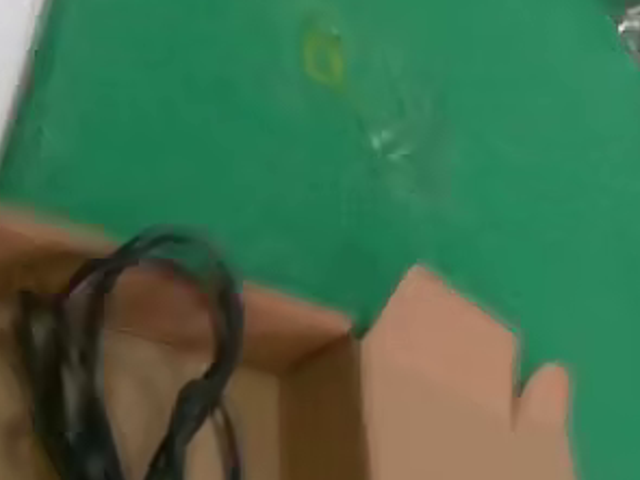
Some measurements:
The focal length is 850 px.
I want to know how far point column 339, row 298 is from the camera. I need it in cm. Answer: roughly 46.2cm
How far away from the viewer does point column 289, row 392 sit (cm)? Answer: roughly 40.0cm
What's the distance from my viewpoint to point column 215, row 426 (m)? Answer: roughly 0.373m
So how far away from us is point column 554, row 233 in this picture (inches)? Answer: roughly 25.2in
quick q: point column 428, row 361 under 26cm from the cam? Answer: no
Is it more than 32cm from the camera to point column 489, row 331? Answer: yes
